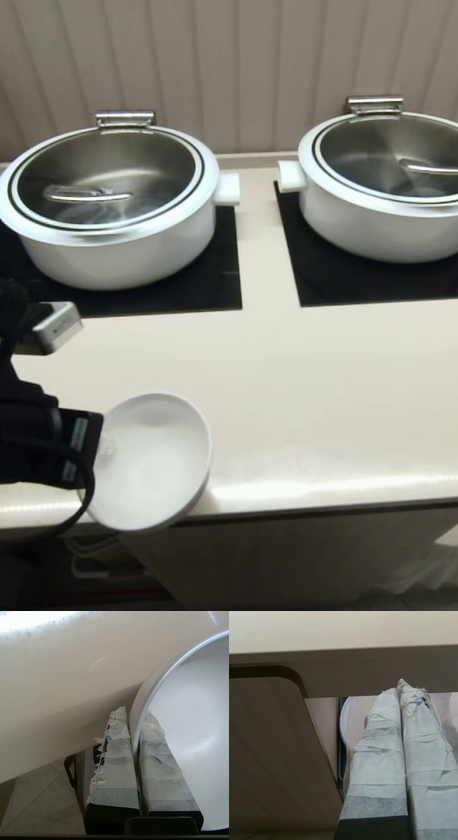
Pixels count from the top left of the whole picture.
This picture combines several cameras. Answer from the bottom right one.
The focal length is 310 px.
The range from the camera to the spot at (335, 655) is 30.7 cm.
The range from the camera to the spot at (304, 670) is 34.3 cm.
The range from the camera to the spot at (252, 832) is 107.8 cm.
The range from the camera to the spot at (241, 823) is 94.3 cm.
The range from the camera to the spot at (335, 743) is 66.8 cm.
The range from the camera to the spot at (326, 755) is 53.2 cm.
